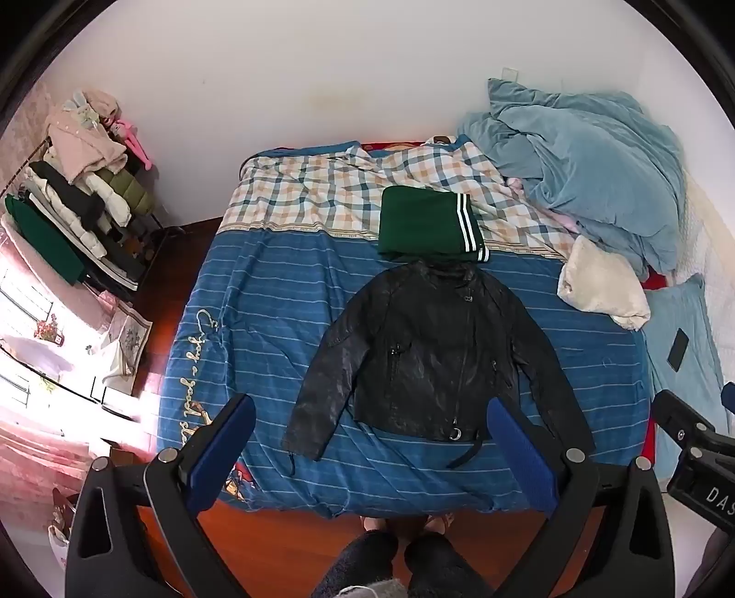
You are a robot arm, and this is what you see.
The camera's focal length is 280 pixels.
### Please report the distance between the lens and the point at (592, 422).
52.3 cm

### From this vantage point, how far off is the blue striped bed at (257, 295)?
80.7 cm

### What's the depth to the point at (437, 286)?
77.1 cm

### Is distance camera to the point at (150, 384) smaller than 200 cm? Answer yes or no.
yes

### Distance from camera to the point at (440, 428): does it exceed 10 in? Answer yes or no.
yes

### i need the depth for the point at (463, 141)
93.3 cm

